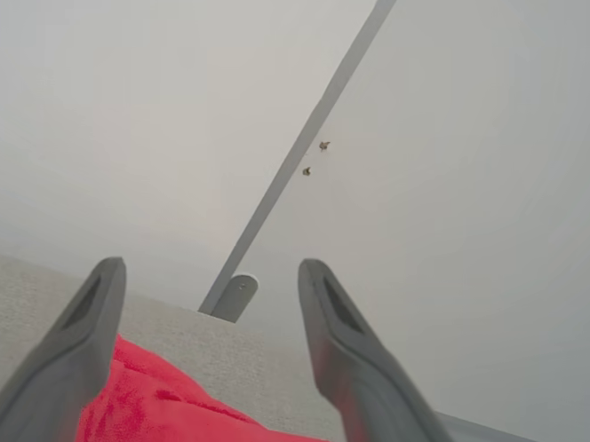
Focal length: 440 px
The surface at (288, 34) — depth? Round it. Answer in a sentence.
The estimated depth of the surface at (288, 34) from the camera is 0.40 m.

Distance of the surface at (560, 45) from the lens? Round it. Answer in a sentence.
The scene depth at the surface at (560, 45) is 0.54 m.

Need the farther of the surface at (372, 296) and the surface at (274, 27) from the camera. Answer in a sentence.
Of the surface at (372, 296) and the surface at (274, 27), the camera is farther from the surface at (372, 296).

